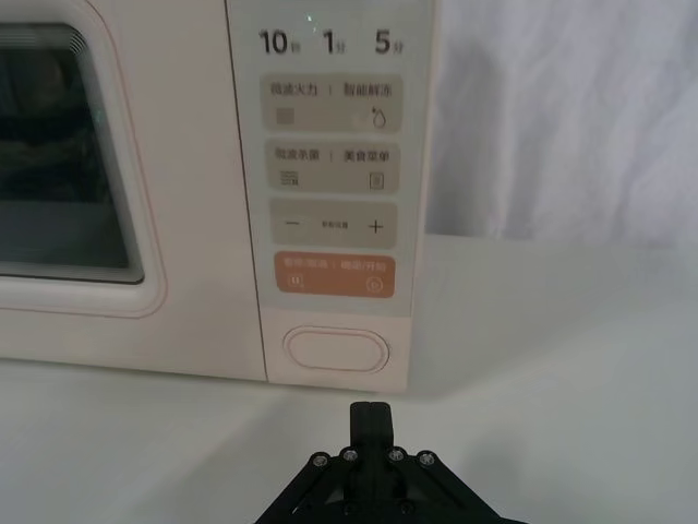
What distance is the point at column 343, row 199 from the camera at?
a. 380 mm b. 748 mm c. 193 mm
=> c.
is the camera less than 500 mm away from the point at column 144, row 440
a. Yes b. No
=> a.
For this image, determine the depth of the point at column 343, row 195.
a. 193 mm b. 92 mm
=> a.
What is the depth value of the point at column 495, row 187?
a. 528 mm b. 756 mm
=> a.
Straight-line distance, the point at column 144, row 440 to the point at column 163, row 158?
a. 150 mm b. 285 mm c. 544 mm
=> a.
Which one is closer up, the point at column 85, row 317 or the point at column 163, row 158?
a. the point at column 163, row 158 b. the point at column 85, row 317
=> a.
Let me know the depth of the point at column 356, row 126.
a. 178 mm b. 103 mm c. 527 mm d. 306 mm
=> a.
